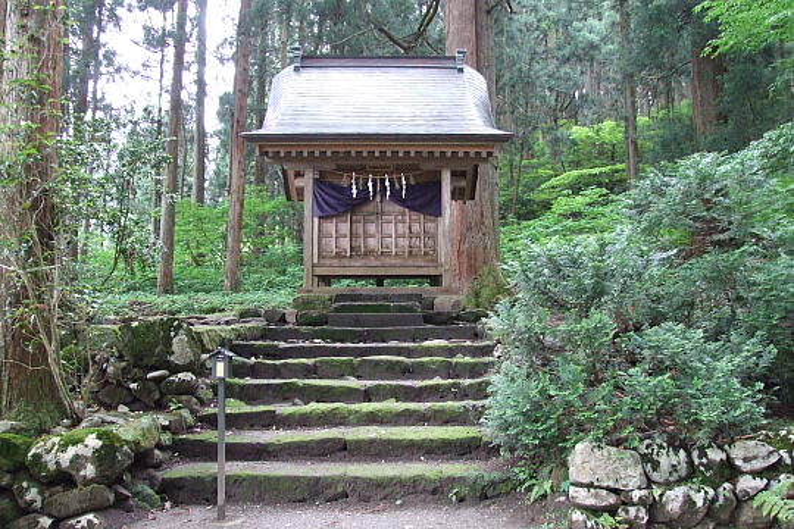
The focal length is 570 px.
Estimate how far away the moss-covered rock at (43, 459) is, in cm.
375.8
